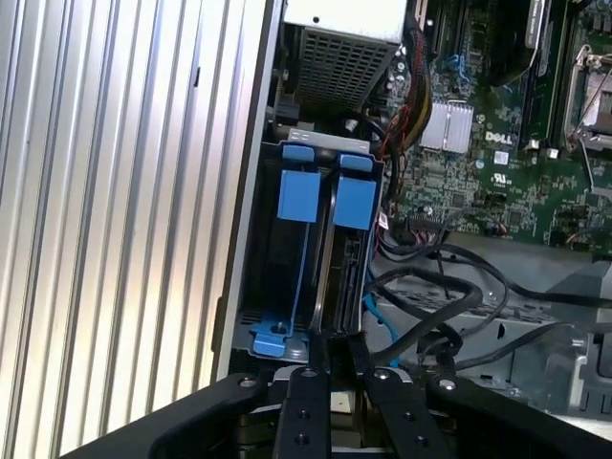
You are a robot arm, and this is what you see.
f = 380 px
[INFO] the disk at pixel (351, 277) camera range: 0.212 m
[INFO] depth reading for point (409, 383): 0.105 m
[INFO] closer: point (398, 35) or point (486, 297): point (398, 35)
[INFO] closer one (point (96, 345), point (539, 407)): point (539, 407)
[INFO] camera-to-point (562, 397) distance: 0.219 m
[INFO] point (61, 102) z-depth: 0.334 m
